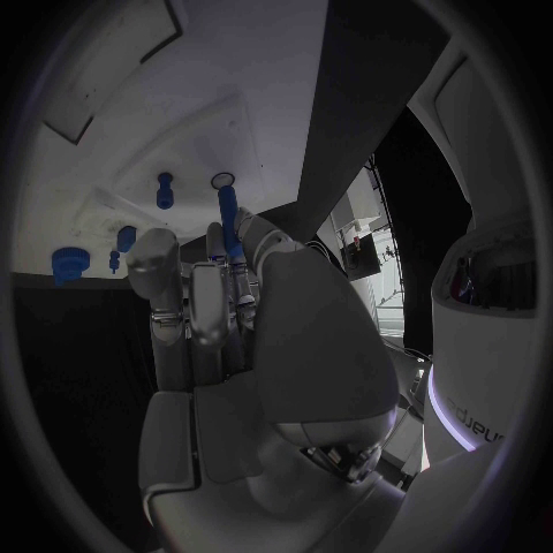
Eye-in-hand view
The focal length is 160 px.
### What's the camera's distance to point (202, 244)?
Depth: 272 millimetres.

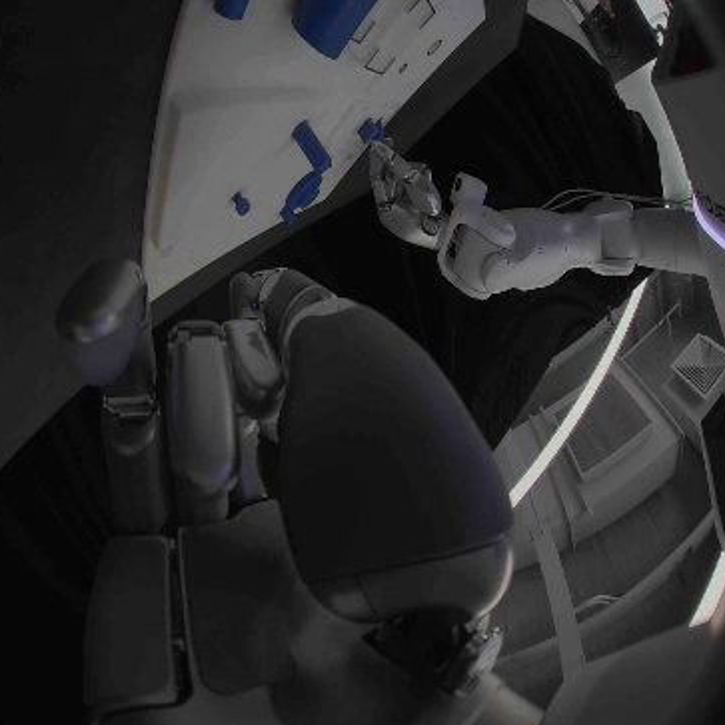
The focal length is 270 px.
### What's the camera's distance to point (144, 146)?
Depth: 92 millimetres.

